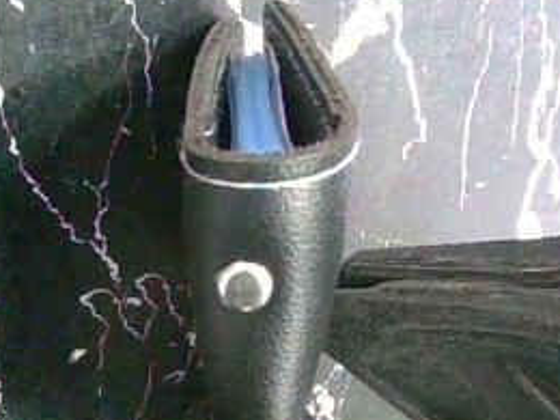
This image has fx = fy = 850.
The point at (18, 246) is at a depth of 140 millimetres.
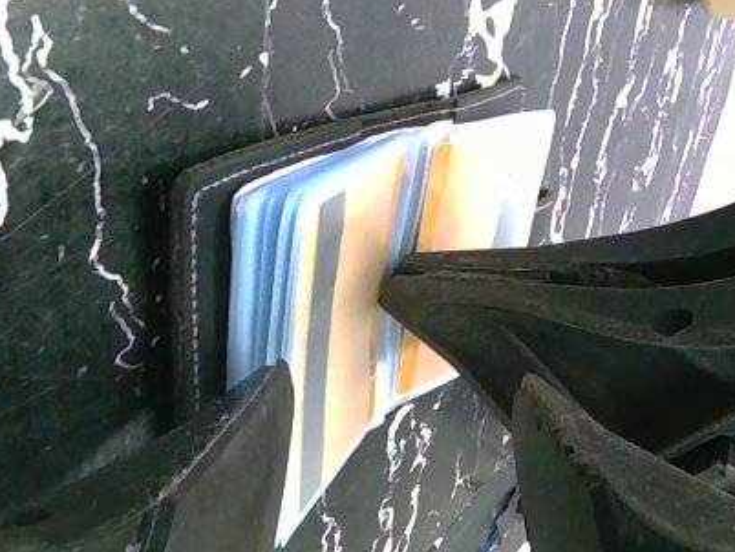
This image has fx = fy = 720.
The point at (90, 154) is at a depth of 117 millimetres.
